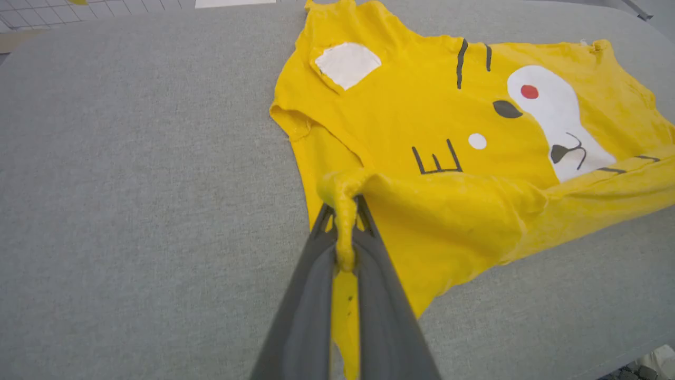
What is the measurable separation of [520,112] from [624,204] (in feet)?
0.403

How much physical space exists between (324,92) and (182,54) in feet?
0.548

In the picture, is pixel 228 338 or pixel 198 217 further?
pixel 198 217

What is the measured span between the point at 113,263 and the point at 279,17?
317 mm

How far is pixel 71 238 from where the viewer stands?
18.8 cm

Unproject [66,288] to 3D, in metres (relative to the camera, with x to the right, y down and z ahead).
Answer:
(-0.196, 0.079, 0.174)

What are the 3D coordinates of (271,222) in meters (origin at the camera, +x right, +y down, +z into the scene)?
(-0.051, 0.034, 0.202)

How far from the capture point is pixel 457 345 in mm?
186

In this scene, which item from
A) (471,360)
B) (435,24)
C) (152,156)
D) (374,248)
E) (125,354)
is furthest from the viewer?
(435,24)

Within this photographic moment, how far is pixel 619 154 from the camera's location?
0.256 m

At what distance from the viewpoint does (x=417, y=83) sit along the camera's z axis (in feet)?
0.888

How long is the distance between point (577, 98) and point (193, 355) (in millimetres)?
445

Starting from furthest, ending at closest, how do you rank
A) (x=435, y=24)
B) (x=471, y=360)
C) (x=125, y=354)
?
(x=435, y=24)
(x=471, y=360)
(x=125, y=354)

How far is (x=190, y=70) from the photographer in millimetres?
265

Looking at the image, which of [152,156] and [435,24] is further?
[435,24]

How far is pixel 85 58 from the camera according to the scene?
0.273 metres

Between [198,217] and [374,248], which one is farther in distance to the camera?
[198,217]

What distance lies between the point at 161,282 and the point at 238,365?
0.080 meters

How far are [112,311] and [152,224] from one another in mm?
64

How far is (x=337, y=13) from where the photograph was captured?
315 millimetres

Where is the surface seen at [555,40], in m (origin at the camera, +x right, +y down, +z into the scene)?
(0.311, -0.199, 0.351)

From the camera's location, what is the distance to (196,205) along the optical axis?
204mm

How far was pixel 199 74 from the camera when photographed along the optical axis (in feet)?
0.860
